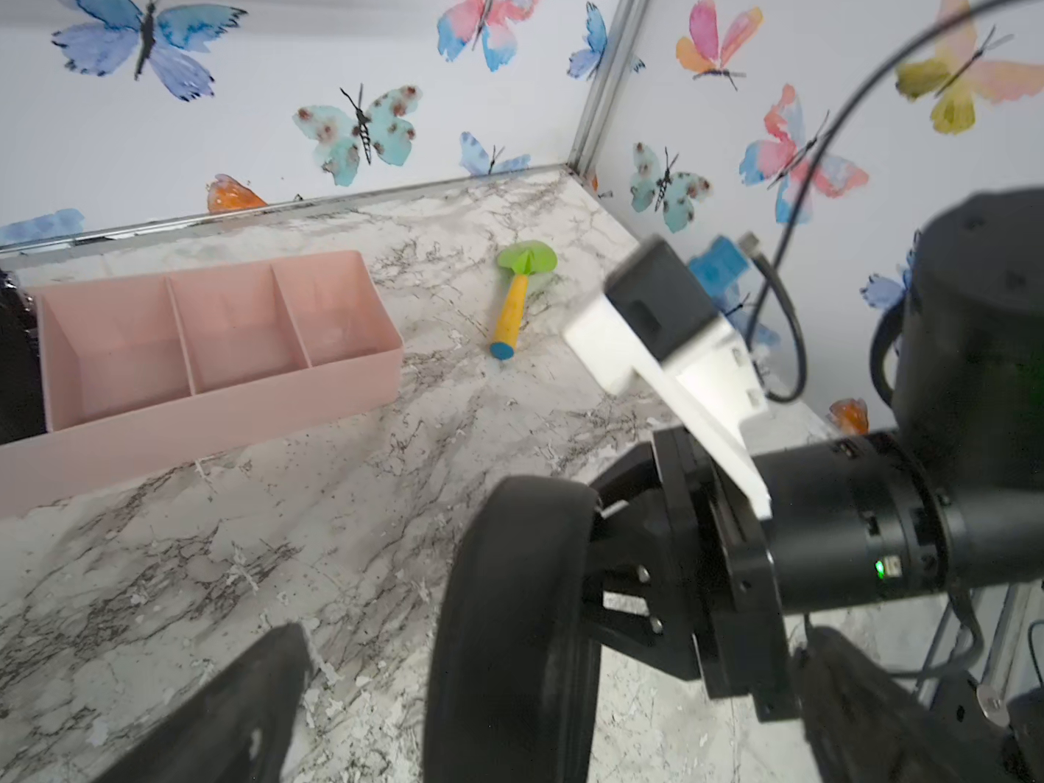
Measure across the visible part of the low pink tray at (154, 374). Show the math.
Physical size ≈ 13.8 cm
Opposite edges: (92, 281), (150, 473)
Size in pixels = √((150 - 92)² + (473 - 281)²) = 201 px
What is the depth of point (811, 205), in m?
0.639
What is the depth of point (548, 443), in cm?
47.5
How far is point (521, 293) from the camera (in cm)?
55.0
